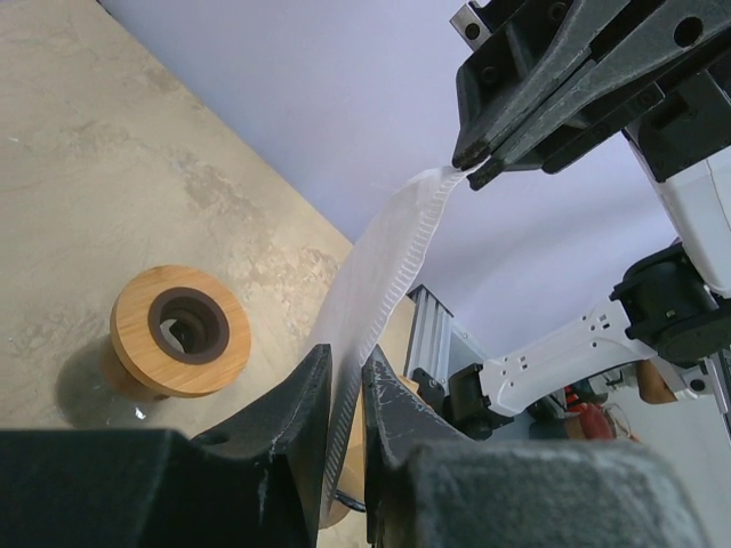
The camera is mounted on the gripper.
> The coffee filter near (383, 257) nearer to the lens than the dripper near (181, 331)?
Yes
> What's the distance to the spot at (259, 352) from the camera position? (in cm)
53
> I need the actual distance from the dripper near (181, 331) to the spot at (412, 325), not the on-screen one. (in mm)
518
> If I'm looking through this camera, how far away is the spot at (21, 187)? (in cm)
42
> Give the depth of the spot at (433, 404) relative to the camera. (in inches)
26
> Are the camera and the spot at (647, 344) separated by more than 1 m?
No
